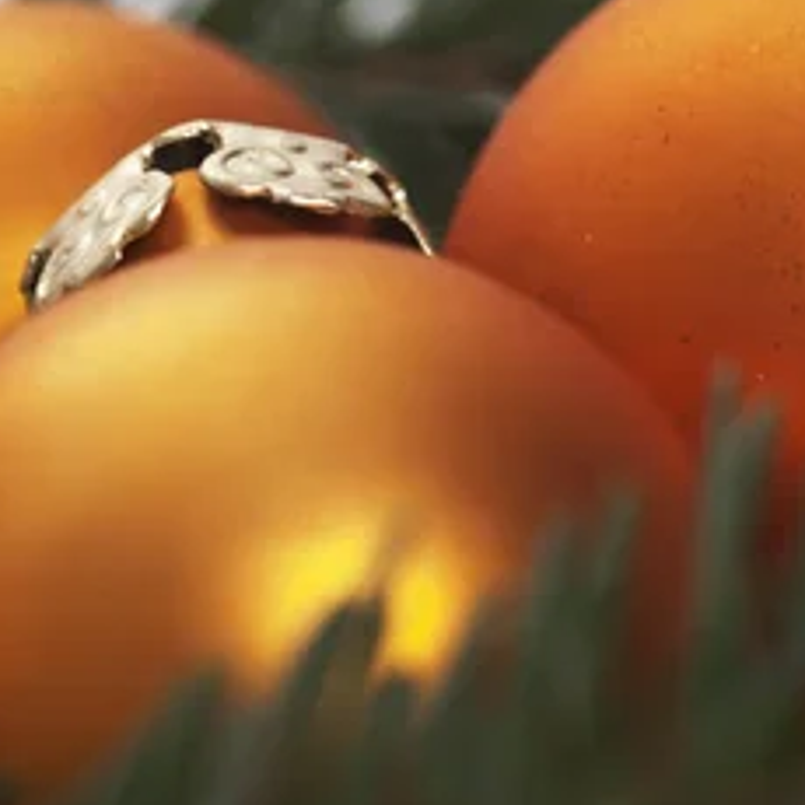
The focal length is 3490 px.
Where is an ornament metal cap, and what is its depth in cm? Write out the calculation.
Pixel: (222, 173)
Edges: (26, 260), (379, 166)
Span in pixels = sqrt((379 - 26)^2 + (260 - 166)^2) = 365 px
True span ≈ 2.3 cm
Distance from the camera = focal length * true span / span in pixels = 3490 * 2.3 / 365 = 22.0 cm
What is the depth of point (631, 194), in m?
0.212
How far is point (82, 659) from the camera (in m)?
0.174
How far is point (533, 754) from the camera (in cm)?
14.3
